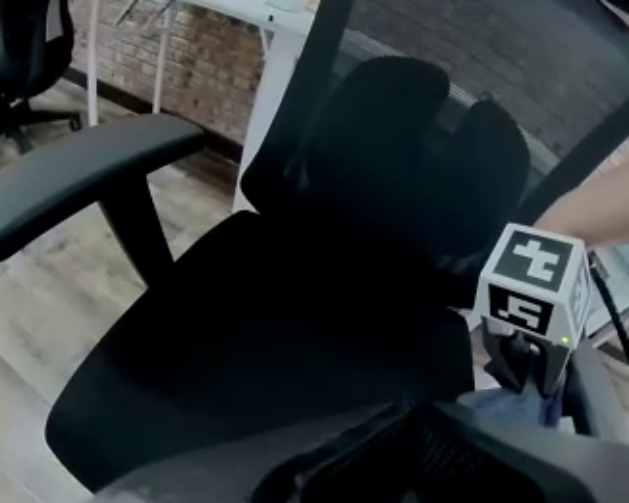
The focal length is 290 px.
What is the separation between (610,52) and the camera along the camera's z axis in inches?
8.53

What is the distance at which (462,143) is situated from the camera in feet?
1.123

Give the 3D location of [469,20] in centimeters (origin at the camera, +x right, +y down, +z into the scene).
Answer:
(17.5, -30.2, 27.8)

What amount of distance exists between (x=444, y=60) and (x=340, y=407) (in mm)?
456

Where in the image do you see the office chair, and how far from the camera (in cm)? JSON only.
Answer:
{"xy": [255, 340], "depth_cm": 36.6}

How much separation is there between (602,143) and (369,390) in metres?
0.482

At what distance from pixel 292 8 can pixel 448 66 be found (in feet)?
1.860

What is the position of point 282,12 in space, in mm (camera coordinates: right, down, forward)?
(-110, -574, 617)

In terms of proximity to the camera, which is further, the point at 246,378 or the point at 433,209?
the point at 433,209

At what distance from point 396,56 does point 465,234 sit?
10.64 inches

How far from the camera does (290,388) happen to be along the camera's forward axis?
1.092ft

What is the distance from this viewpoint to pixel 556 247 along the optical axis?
0.541 ft

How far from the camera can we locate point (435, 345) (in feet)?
1.389

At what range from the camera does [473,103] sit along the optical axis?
0.316 meters

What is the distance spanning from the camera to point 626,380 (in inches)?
42.58

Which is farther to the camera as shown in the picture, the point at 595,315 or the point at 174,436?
the point at 595,315

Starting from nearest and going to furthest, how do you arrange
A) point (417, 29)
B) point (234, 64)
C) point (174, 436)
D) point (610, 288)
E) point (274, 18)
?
point (174, 436), point (417, 29), point (610, 288), point (274, 18), point (234, 64)

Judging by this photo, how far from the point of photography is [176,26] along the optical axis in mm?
1145
